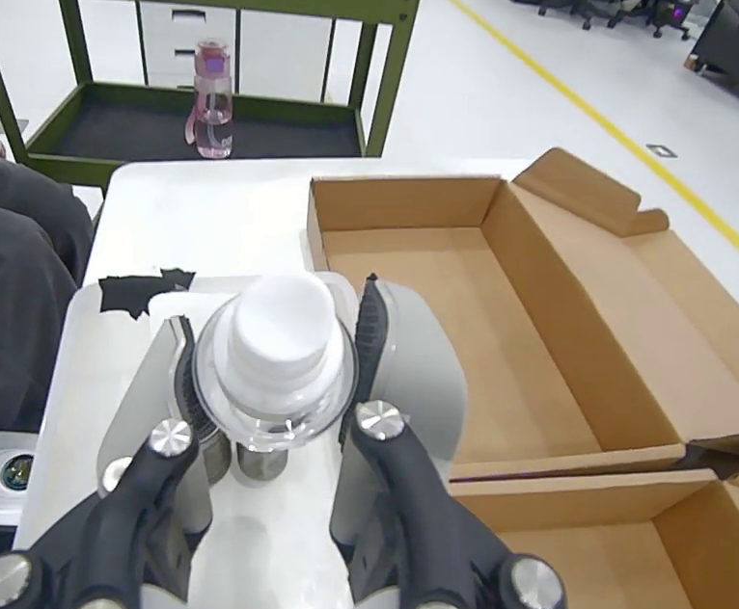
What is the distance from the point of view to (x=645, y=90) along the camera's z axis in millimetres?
2918

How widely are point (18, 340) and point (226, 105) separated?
0.603 metres

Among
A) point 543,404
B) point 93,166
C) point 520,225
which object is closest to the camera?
point 543,404

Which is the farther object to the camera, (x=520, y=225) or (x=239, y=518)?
(x=520, y=225)

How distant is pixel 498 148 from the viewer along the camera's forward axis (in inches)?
81.18

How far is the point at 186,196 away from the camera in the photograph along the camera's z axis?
0.537 metres

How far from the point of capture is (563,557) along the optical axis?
32.8 cm

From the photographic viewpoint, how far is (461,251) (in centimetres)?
53.4

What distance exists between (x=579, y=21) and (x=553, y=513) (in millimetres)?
4446

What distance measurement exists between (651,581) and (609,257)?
314 mm

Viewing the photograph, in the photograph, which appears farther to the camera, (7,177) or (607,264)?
(7,177)

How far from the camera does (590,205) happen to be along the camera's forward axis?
22.66 inches

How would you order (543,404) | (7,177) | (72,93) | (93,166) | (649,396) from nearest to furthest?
(649,396) < (543,404) < (7,177) < (93,166) < (72,93)

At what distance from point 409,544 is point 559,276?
415 millimetres

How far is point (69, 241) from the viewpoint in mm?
611

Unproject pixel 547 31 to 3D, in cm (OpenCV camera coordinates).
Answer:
(124.4, -193.3, 343.7)

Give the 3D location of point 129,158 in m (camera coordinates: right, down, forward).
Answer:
(-0.488, -0.300, 0.874)

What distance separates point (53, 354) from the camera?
0.560 metres

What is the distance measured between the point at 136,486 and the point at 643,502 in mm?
353

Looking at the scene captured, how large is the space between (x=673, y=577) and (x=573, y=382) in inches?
6.16

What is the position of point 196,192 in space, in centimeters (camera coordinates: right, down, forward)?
(-21.5, -14.0, 54.5)

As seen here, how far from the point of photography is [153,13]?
5.462ft

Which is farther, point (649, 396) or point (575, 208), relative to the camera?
point (575, 208)
